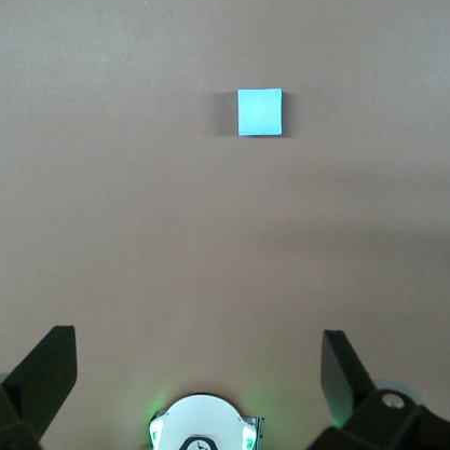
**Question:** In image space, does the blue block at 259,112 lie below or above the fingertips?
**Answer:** above

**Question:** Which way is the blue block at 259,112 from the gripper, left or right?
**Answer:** right

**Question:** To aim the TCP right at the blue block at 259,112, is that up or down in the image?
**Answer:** up

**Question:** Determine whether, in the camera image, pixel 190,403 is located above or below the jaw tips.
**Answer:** below

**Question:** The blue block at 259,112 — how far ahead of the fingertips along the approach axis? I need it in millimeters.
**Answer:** 411

